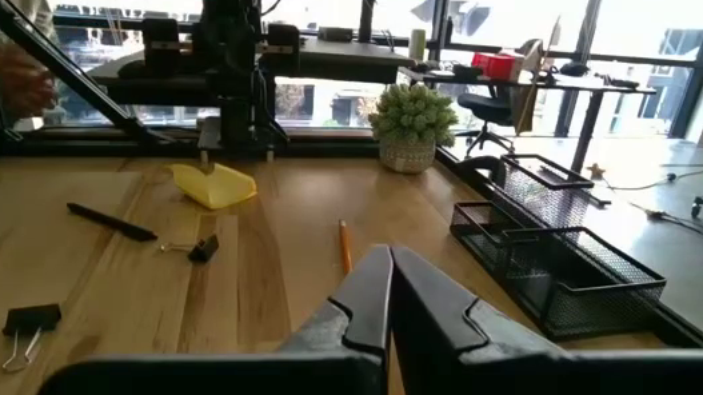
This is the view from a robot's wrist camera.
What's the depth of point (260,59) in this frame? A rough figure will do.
about 58 centimetres
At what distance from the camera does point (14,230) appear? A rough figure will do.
about 46 centimetres
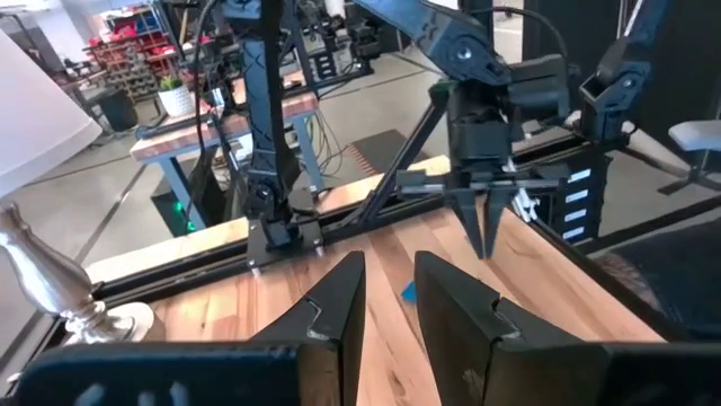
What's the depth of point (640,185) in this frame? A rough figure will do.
about 190 centimetres
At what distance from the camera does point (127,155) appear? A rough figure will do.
about 431 centimetres
